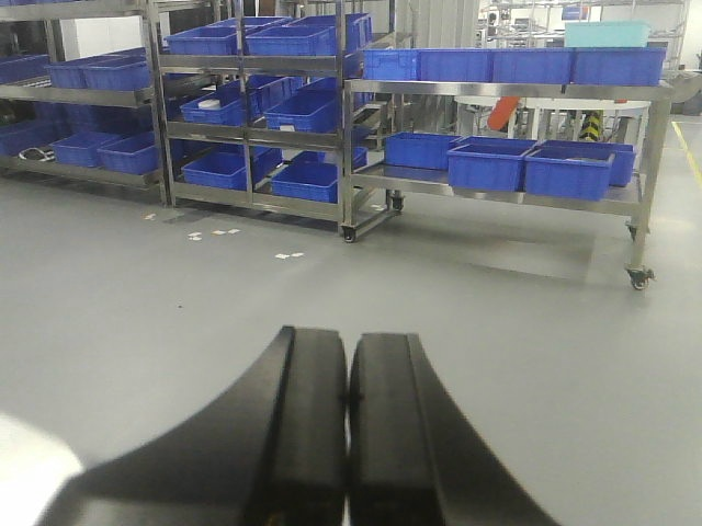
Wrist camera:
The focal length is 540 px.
Looking at this photo, what's the depth of point x=588, y=302?
7.3 ft.
How long would a straight line from the floor at x=494, y=329 to point x=45, y=287 be?
6.2 ft.
Find the distance between the floor at x=494, y=329 and the camera.
6.7 ft.
Give me the range from the camera to point x=184, y=308.
7.2 ft.
i need the depth for point x=387, y=251
8.9 ft.
